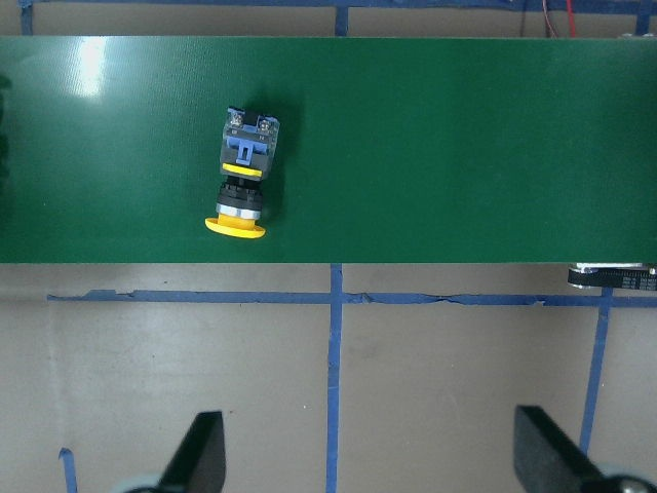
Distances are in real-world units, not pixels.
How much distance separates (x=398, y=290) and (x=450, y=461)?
176 millimetres

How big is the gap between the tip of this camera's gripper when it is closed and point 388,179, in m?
0.195

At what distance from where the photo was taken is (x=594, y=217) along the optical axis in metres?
0.330

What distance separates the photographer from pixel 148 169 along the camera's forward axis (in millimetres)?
321

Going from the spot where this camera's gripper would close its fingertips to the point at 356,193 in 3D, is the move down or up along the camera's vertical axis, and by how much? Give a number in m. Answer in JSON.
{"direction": "up", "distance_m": 0.094}

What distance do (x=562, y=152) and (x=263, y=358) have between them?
29.1 centimetres

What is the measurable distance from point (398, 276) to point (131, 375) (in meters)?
0.254

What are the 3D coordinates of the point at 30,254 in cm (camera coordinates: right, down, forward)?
(-20.8, 0.5, 32.9)

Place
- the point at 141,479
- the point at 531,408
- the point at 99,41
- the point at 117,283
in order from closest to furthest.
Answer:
the point at 531,408 → the point at 99,41 → the point at 117,283 → the point at 141,479

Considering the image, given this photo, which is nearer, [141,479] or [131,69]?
[131,69]

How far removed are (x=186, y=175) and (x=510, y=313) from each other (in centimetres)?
29.5

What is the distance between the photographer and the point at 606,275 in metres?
0.366

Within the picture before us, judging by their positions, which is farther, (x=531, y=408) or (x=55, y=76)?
(x=55, y=76)

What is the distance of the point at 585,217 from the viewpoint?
0.330m

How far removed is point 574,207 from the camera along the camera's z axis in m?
0.329

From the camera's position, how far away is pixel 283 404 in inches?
17.13

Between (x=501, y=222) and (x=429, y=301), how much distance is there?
11.4 cm

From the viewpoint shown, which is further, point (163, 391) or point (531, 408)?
point (163, 391)

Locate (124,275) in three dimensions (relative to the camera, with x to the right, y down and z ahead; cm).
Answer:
(-17.7, 2.5, 41.0)

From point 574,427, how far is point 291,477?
0.269 meters

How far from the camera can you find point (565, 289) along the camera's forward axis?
417 millimetres

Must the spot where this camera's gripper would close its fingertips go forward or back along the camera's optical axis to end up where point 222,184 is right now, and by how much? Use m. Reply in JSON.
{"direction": "forward", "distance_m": 0.150}

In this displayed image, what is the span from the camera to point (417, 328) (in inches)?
16.63

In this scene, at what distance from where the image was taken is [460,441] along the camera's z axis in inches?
17.52

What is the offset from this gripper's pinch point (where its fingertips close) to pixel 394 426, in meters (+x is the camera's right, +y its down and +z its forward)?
(0.047, 0.109, 0.281)

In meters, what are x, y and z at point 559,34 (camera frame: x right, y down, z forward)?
(0.180, -0.166, 0.372)

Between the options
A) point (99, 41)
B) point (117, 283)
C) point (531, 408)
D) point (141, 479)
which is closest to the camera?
point (531, 408)
